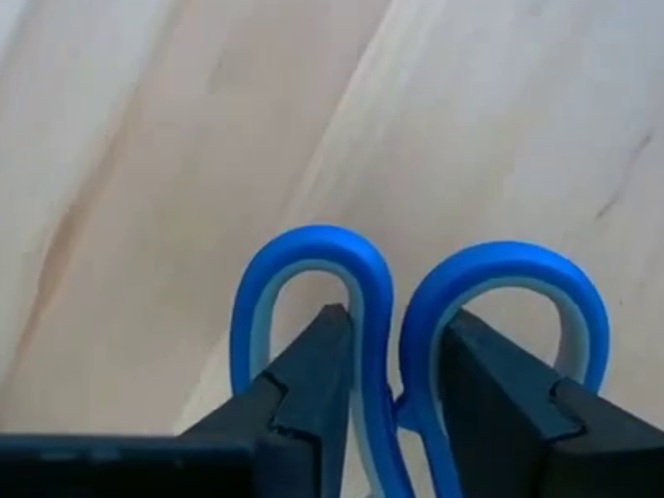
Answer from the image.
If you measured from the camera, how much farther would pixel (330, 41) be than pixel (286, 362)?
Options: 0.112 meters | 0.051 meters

0.051 meters

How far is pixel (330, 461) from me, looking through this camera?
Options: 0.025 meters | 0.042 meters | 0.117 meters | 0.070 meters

0.070 meters

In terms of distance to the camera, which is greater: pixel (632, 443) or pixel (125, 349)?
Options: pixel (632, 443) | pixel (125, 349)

pixel (125, 349)

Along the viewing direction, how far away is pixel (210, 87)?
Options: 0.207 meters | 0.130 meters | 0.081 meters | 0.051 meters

0.130 meters

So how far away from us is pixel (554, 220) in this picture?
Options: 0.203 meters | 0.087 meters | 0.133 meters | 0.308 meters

0.133 meters

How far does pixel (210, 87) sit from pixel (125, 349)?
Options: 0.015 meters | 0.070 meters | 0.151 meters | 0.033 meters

0.070 meters

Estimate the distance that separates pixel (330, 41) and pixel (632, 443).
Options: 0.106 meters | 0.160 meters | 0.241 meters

0.106 meters

